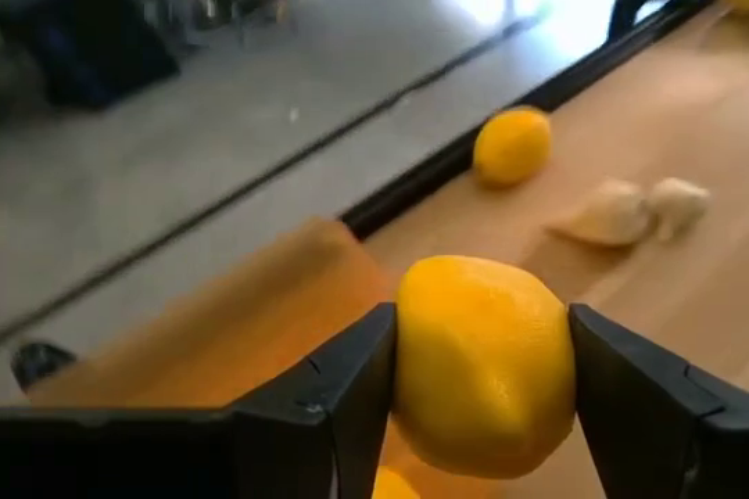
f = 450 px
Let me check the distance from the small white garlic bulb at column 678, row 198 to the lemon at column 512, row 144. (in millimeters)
About 120 millimeters.
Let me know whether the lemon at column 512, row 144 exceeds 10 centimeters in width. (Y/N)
N.
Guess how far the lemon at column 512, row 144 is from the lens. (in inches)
About 13.3 inches.
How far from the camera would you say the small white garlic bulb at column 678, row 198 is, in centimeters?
About 29.9 centimeters.
